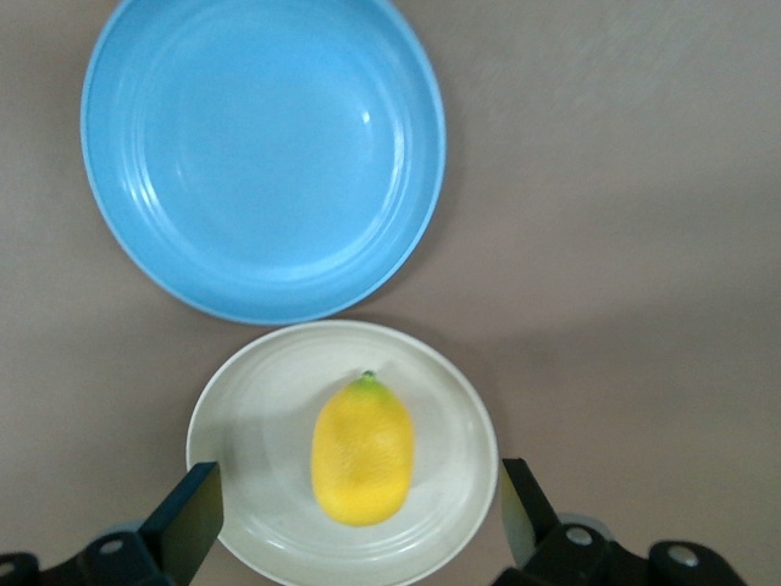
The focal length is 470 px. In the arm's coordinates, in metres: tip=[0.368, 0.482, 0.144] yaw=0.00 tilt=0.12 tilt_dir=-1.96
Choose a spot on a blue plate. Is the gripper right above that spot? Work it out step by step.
Blue plate: pixel (262, 148)
Spot straight below the gripper: (382, 348)
Offset right in the picture ≈ -0.067 m
Offset up in the picture ≈ 0.117 m
Picture right, in the arm's axes = (cos(yaw), sin(yaw)) = (cos(0.00), sin(0.00)) = (1.000, 0.000)
Picture up, in the arm's axes = (-sin(yaw), cos(yaw)) = (0.000, 1.000)
Move = offset right × picture right + offset up × picture up = -0.067 × (1.000, 0.000) + 0.117 × (0.000, 1.000) = (-0.067, 0.117) m
Goal = tip + move = (0.368, 0.482) + (-0.067, 0.117) = (0.301, 0.599) m
Length of the move = √((-0.067)² + 0.117²) = 0.135 m
Lined up (within 0.02 m)? 0.135 ≥ 0.02, so no
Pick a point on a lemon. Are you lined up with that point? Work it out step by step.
Lemon: pixel (364, 449)
Spot straight below the gripper: (382, 348)
Offset right in the picture ≈ -0.009 m
Offset up in the picture ≈ -0.043 m
Picture right, in the arm's axes = (cos(yaw), sin(yaw)) = (cos(0.00), sin(0.00)) = (1.000, 0.000)
Picture up, in the arm's axes = (-sin(yaw), cos(yaw)) = (0.000, 1.000)
Move = offset right × picture right + offset up × picture up = -0.009 × (1.000, 0.000) + (-0.043) × (0.000, 1.000) = (-0.009, -0.043) m
Goal = tip + move = (0.368, 0.482) + (-0.009, -0.043) = (0.359, 0.439) m
Length of the move = √((-0.009)² + (-0.043)²) = 0.044 m
Lined up (within 0.02 m)? 0.044 ≥ 0.02, so no
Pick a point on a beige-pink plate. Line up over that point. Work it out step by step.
Beige-pink plate: pixel (458, 404)
Spot straight below the gripper: (382, 348)
Offset right in the picture ≈ 0.045 m
Offset up in the picture ≈ -0.036 m
Picture right, in the arm's axes = (cos(yaw), sin(yaw)) = (cos(0.00), sin(0.00)) = (1.000, 0.000)
Picture up, in the arm's axes = (-sin(yaw), cos(yaw)) = (0.000, 1.000)
Move = offset right × picture right + offset up × picture up = 0.045 × (1.000, 0.000) + (-0.036) × (0.000, 1.000) = (0.045, -0.036) m
Goal = tip + move = (0.368, 0.482) + (0.045, -0.036) = (0.413, 0.446) m
Length of the move = √(0.045² + (-0.036)²) = 0.058 m
Already lined up (within 0.02 m)? 0.058 ≥ 0.02, so no
